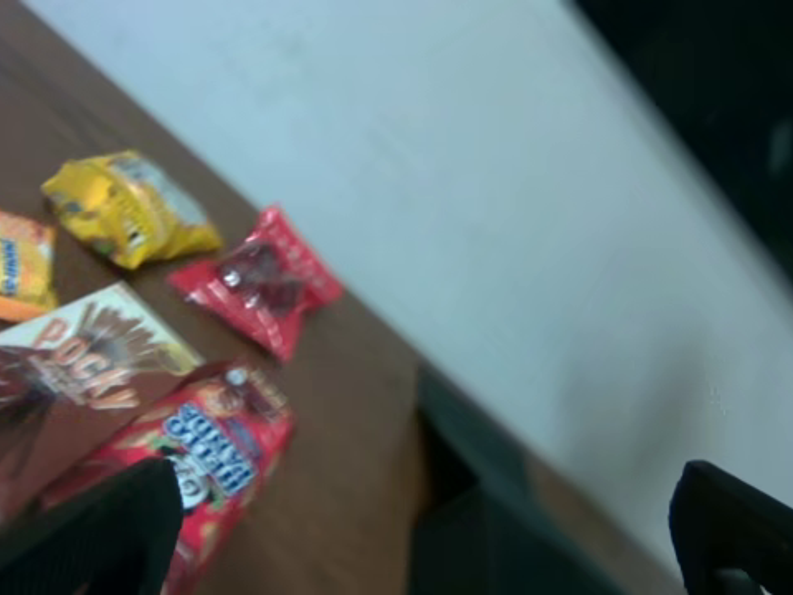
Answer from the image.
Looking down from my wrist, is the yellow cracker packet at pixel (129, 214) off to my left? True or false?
true

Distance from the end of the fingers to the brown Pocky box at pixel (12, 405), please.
roughly 24.3 cm

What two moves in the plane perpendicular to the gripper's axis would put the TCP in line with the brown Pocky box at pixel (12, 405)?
left 18.9 cm, down 8.1 cm

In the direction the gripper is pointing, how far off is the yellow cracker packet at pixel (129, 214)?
roughly 27.8 cm

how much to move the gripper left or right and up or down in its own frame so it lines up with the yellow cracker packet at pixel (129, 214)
left 19.8 cm, down 3.6 cm

